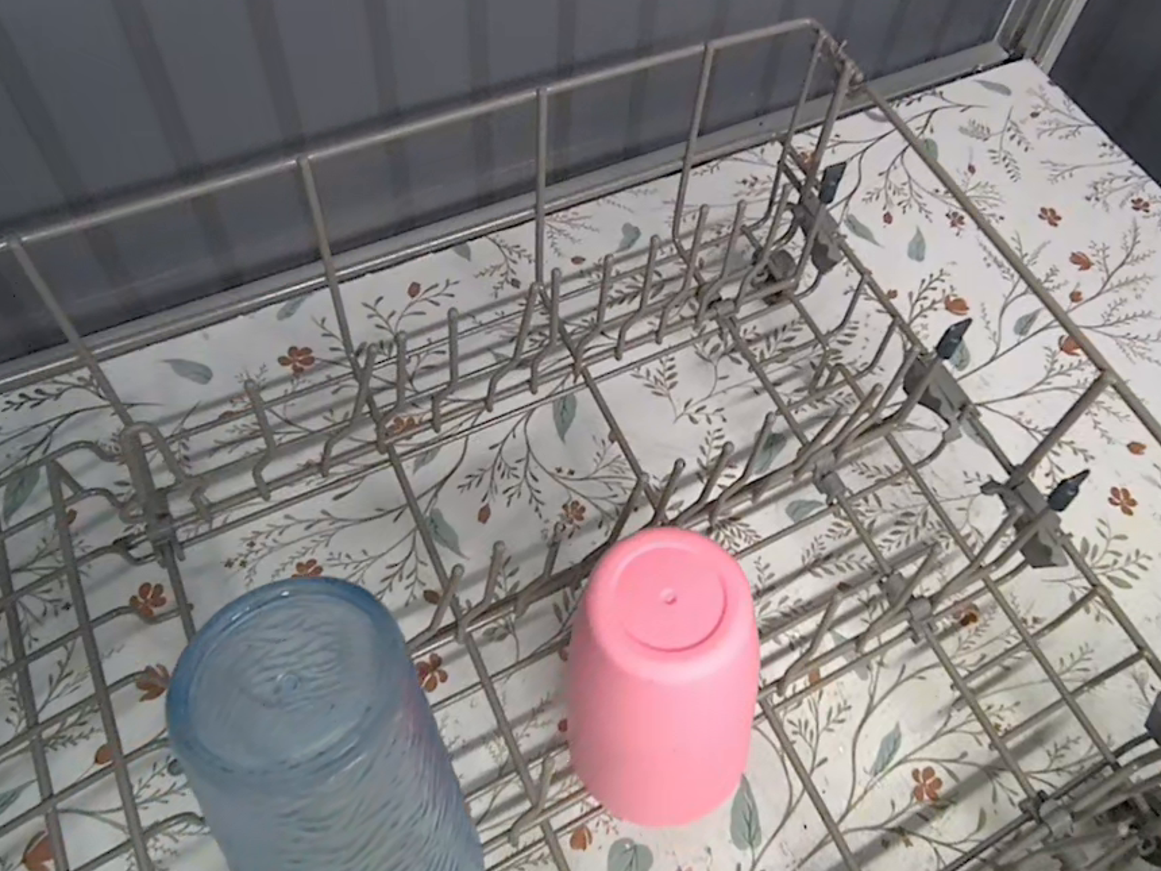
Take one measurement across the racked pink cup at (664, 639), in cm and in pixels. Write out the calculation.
Real size ≈ 11.5 cm
Edge pixels: (655, 825), (670, 528)
Size in pixels = √((670 - 655)² + (825 - 528)²) = 297 px
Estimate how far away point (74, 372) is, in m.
0.505
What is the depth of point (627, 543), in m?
0.330
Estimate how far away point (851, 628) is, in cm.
47.3
